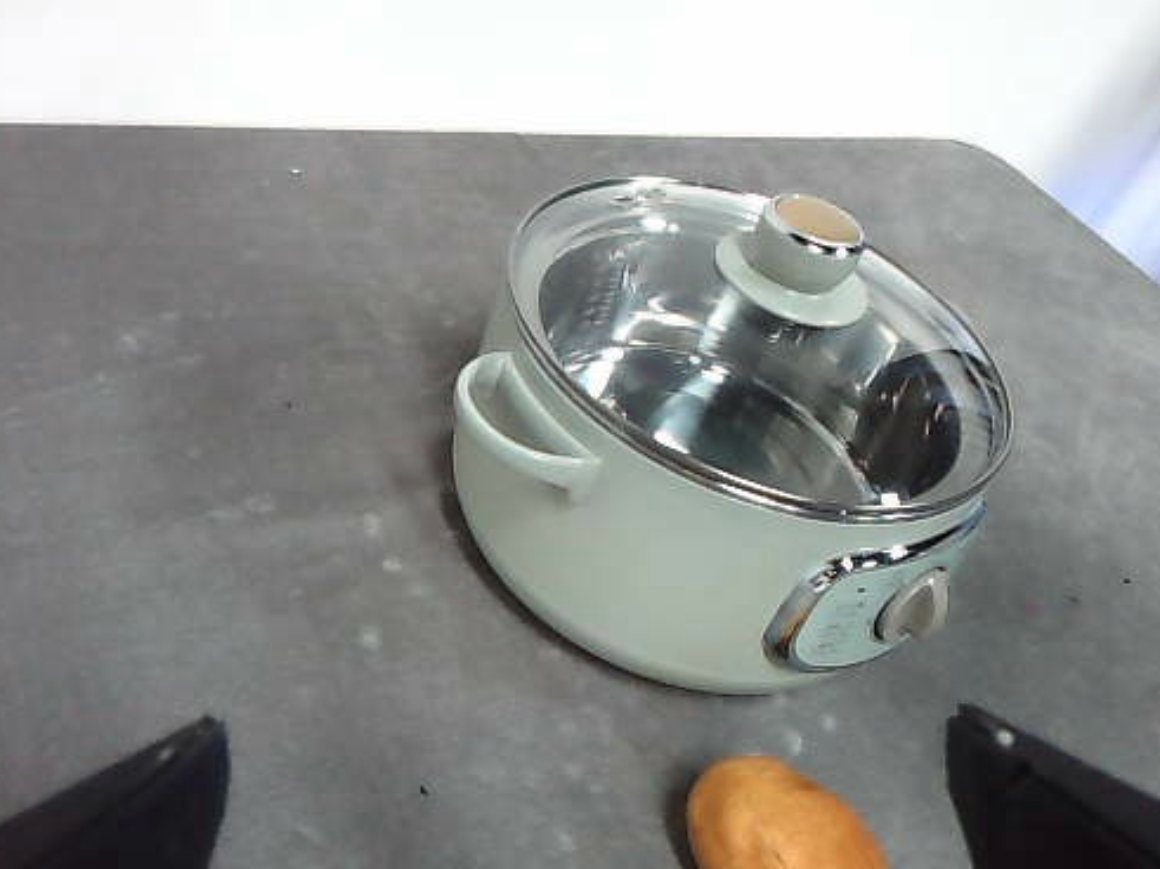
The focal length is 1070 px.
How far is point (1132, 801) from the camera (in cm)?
10.4
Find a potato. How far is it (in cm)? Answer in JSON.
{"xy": [787, 865], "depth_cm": 39.6}
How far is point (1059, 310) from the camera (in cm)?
89.1
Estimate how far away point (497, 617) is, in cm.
51.0
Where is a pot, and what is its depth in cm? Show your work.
Location: (620, 556)
Endpoints: (484, 341), (975, 531)
Size in pixels = √((975 − 484)² + (531 − 341)²) = 526 px
Actual size ≈ 22.7 cm
Depth = focal length × actual size ÷ size in pixels = 1070 × 22.7 ÷ 526 = 46.2 cm
